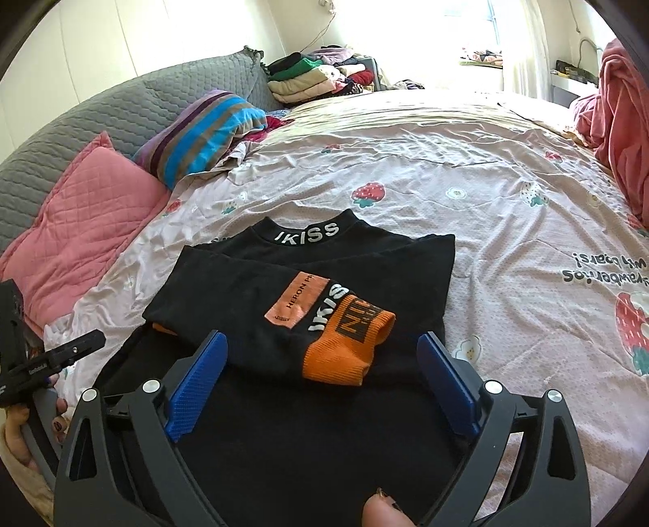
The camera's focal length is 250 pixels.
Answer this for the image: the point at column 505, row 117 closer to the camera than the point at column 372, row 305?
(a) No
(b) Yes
a
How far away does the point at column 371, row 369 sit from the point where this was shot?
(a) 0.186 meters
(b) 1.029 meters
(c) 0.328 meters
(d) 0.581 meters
a
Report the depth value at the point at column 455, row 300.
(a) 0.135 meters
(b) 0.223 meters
b
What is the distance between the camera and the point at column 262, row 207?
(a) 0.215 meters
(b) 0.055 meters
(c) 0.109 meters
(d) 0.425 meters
d
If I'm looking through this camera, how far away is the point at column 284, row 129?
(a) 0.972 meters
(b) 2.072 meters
a
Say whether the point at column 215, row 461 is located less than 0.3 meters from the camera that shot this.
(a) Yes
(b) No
a
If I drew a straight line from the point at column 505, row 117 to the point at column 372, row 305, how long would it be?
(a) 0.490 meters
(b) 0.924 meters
b
